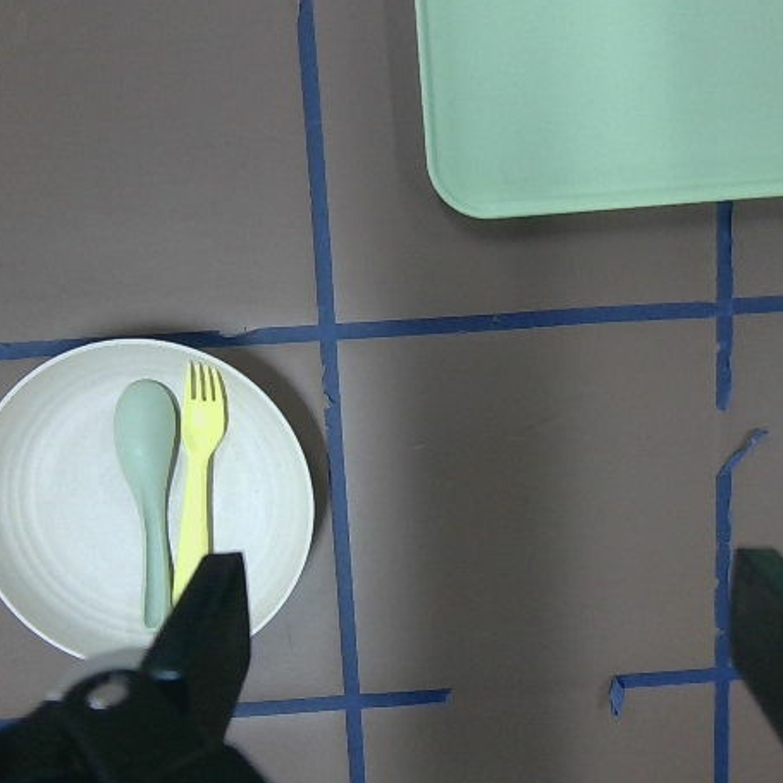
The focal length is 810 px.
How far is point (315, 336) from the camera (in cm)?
48.2
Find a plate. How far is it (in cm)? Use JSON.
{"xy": [57, 530], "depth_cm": 49.4}
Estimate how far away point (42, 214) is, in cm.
46.6
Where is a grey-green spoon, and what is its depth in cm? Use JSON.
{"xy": [145, 422], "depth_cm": 48.4}
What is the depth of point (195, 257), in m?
0.473
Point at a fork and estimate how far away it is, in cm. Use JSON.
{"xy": [205, 396], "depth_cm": 47.9}
